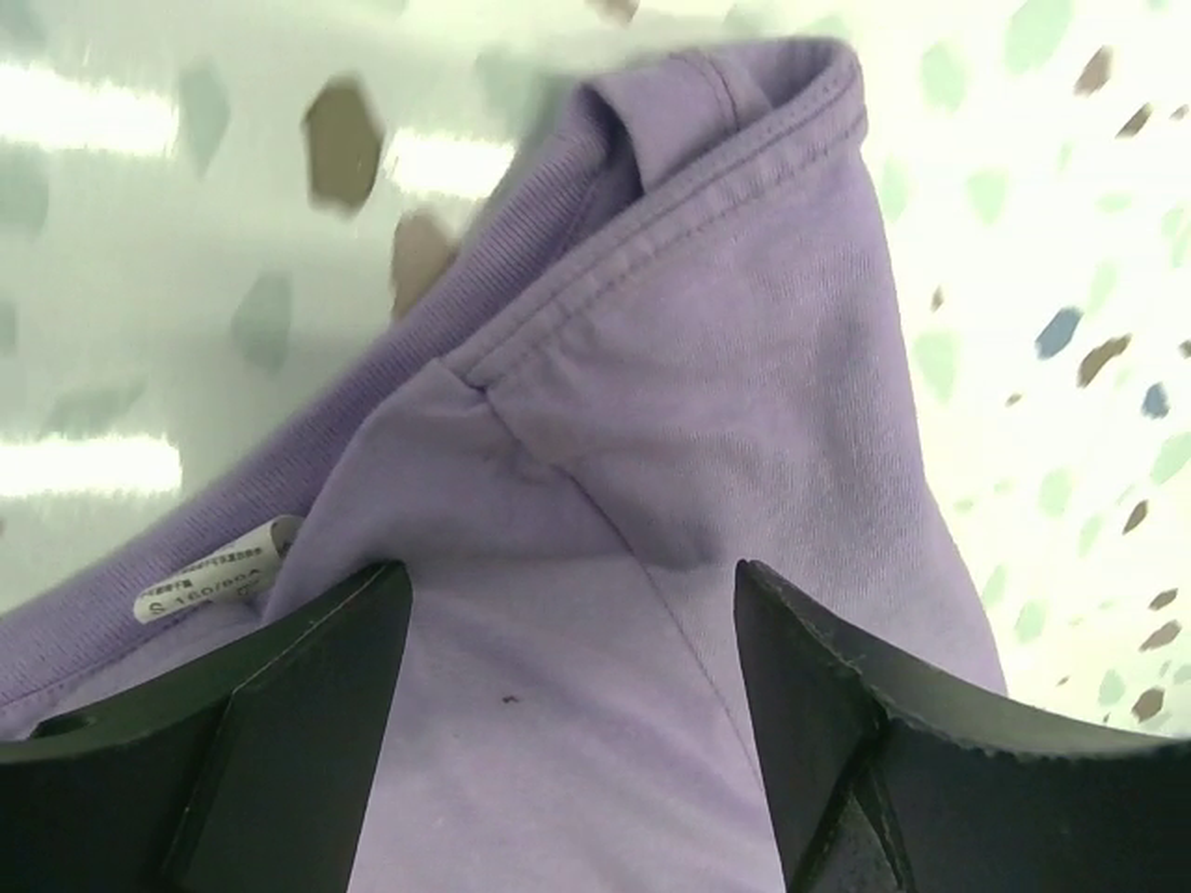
To put the white label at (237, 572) where the purple t-shirt at (646, 389) is, should it go right or left in the photo? Right
With respect to the purple t-shirt at (646, 389), does the white label appear down or up in the frame? Down
